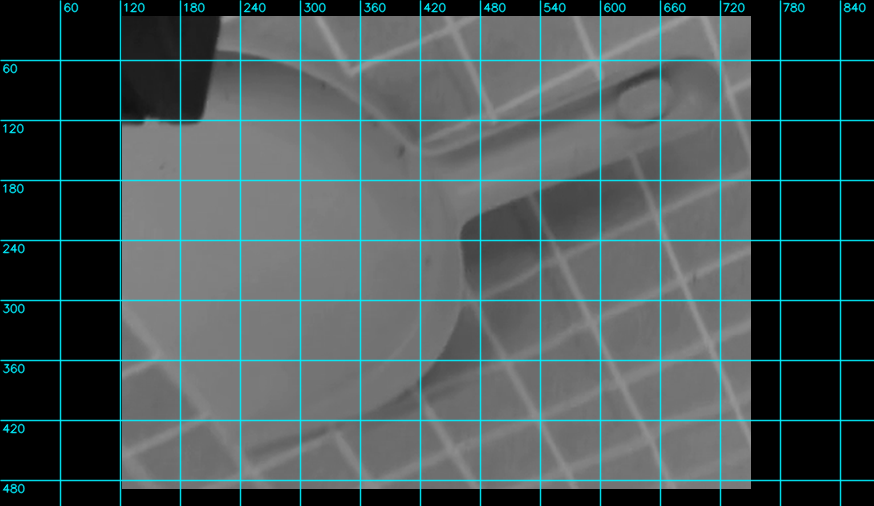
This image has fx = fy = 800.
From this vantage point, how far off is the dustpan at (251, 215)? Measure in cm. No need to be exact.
around 36 cm
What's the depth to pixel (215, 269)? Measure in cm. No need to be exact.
around 37 cm
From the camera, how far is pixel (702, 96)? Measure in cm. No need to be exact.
around 31 cm
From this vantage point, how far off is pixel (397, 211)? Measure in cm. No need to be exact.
around 36 cm
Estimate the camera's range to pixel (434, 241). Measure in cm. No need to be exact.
around 37 cm
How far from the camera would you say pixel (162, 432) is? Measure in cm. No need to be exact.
around 41 cm
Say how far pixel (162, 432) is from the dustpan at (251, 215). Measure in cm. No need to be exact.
around 13 cm
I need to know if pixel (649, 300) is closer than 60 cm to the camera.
yes
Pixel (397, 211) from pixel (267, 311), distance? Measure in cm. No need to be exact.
around 8 cm
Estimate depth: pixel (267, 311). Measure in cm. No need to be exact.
around 38 cm
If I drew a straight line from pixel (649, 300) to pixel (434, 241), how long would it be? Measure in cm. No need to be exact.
around 11 cm
